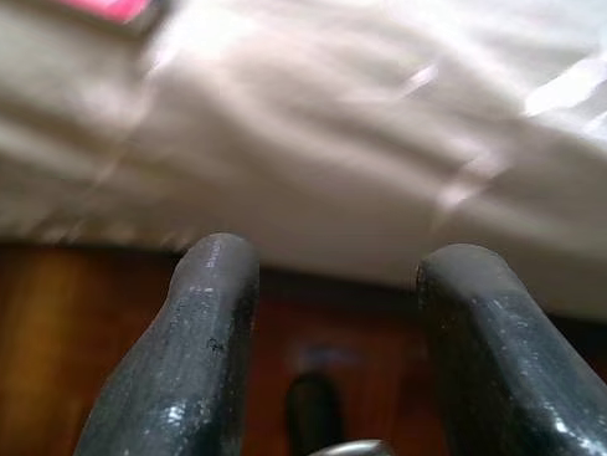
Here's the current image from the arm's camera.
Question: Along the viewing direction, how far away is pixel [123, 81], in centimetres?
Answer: That's 26.0 cm.

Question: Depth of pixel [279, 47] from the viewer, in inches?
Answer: The camera is 10.5 in from pixel [279, 47].

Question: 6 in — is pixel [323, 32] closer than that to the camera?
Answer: No

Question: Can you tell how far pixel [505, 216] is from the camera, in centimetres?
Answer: Its depth is about 26.5 cm.

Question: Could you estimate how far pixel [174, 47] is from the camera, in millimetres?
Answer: Its depth is about 265 mm.

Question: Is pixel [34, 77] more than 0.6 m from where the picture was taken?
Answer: No

